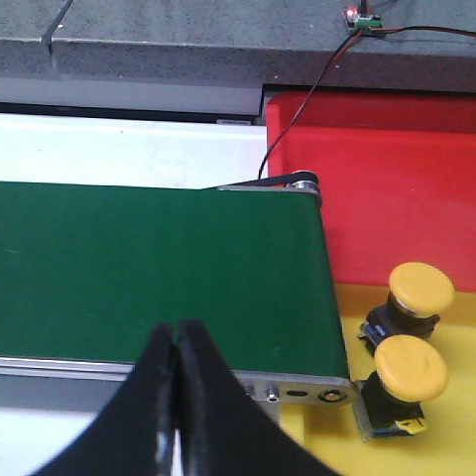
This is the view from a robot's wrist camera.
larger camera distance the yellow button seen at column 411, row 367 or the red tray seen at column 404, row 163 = the red tray
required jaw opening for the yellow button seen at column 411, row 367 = 36 mm
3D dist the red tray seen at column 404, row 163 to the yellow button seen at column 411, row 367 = 288 mm
